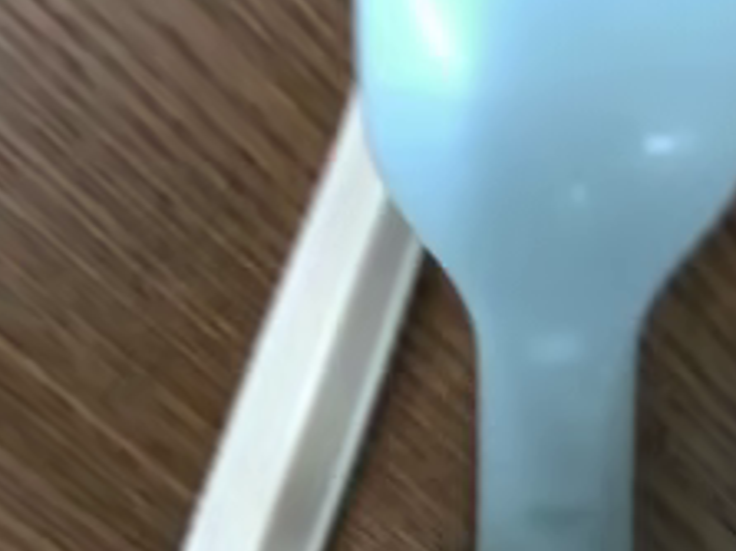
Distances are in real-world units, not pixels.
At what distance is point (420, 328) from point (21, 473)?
37 mm

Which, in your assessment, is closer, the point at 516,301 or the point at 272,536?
the point at 516,301

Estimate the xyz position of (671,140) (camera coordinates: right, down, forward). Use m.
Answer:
(0.019, -0.008, 0.065)

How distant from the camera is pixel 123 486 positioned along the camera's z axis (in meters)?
0.097

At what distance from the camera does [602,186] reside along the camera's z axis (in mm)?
67

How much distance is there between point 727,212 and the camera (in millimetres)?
82

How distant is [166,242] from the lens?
0.289 feet

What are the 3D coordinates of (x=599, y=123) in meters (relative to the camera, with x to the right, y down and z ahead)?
(0.014, -0.009, 0.065)

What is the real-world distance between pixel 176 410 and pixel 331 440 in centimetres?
1.3

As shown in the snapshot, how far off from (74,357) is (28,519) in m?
0.017

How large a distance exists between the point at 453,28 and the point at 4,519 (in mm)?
62

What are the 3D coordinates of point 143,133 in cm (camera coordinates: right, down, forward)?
(-1.6, -1.0, 8.5)

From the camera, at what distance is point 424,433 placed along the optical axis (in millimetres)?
92

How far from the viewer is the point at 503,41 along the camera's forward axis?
65mm

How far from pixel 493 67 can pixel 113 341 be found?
4.2 cm

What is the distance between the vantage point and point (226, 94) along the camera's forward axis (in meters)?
0.083

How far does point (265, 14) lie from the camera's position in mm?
81

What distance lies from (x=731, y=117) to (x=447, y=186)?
18 mm

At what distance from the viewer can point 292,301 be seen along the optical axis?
87 millimetres
